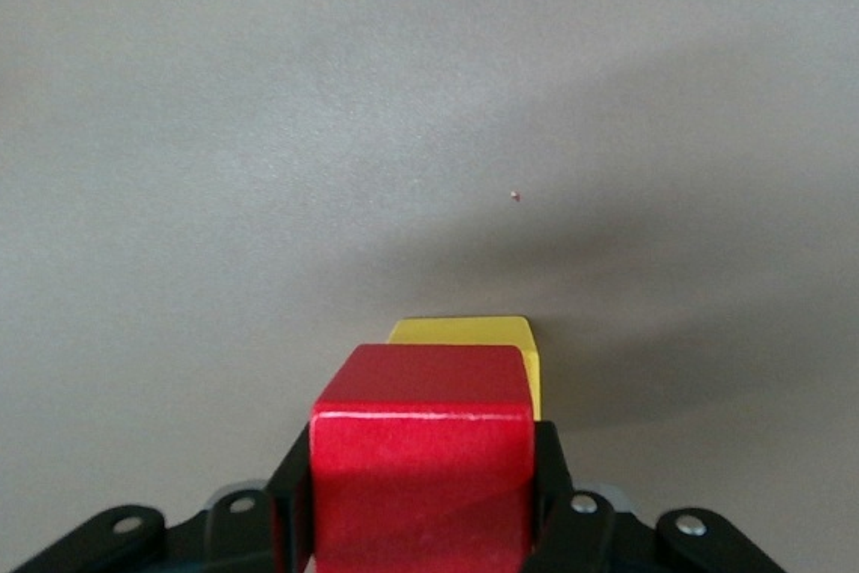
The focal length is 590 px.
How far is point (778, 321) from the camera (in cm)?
21.9
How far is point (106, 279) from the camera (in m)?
0.221
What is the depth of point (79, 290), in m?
0.222
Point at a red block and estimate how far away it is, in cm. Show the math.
Location: (422, 428)
Opposite edges: (312, 465), (532, 465)
Apparent size = 532 − 312 = 220 px
Physical size ≈ 4.7 cm
Depth = focal length × physical size ÷ apparent size = 590 × 4.7 ÷ 220 = 12.6 cm
